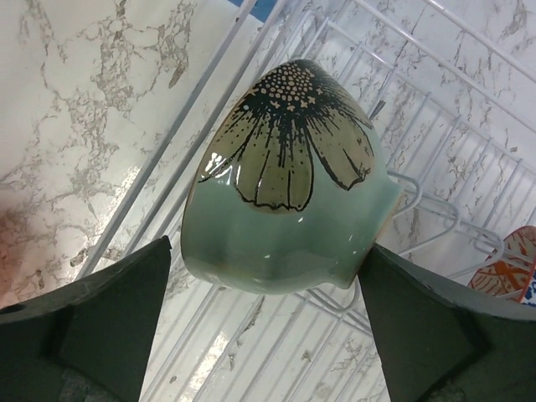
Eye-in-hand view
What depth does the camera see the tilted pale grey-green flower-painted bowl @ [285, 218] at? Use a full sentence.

The tilted pale grey-green flower-painted bowl @ [285, 218] is at a depth of 116 millimetres.

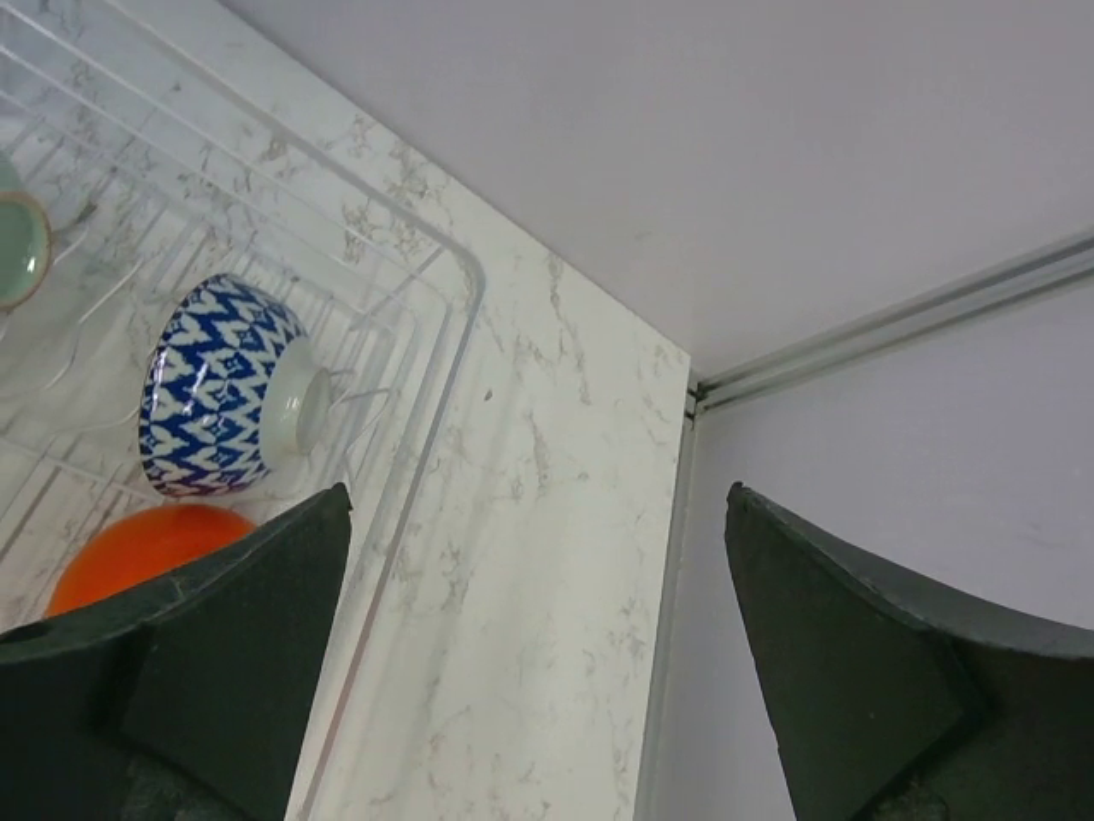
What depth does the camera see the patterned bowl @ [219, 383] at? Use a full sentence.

The patterned bowl @ [219, 383] is at a depth of 292 millimetres.

